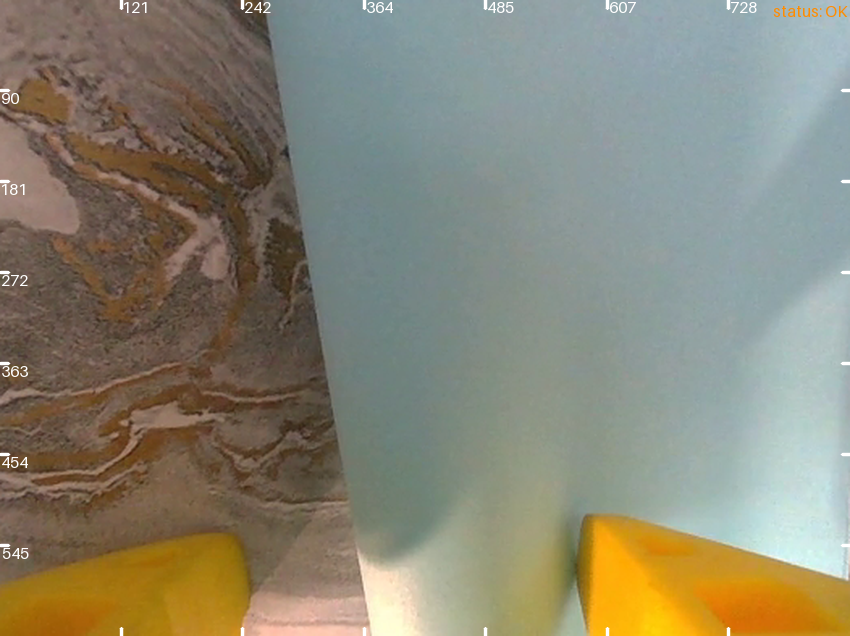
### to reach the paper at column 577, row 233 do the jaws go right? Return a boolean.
True

